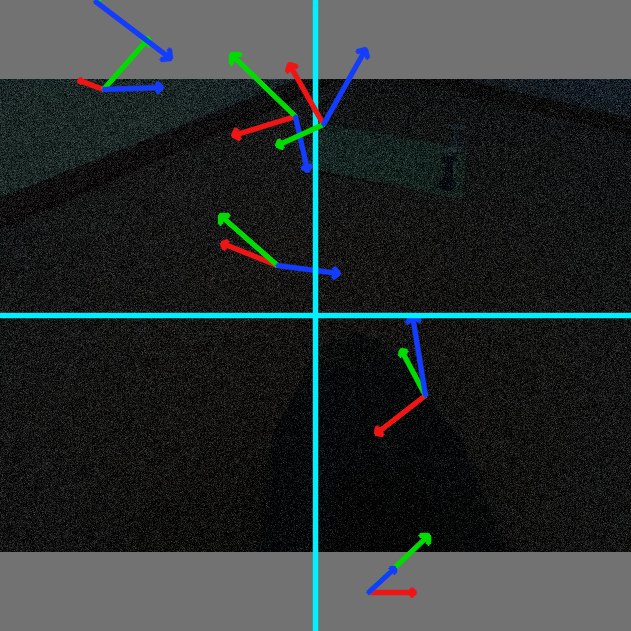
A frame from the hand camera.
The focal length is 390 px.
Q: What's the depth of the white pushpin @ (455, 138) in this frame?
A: ~18.8 cm
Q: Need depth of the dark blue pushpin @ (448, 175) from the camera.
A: ~16.5 cm
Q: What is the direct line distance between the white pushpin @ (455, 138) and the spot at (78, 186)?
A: ~17.3 cm
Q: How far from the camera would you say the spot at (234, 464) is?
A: ~8.7 cm
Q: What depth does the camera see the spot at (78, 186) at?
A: ~15.9 cm
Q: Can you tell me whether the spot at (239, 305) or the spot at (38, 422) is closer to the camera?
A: the spot at (38, 422)
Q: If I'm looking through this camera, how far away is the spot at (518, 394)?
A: ~10.0 cm
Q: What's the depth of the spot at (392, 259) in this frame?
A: ~13.3 cm
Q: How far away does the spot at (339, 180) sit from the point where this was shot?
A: ~16.6 cm
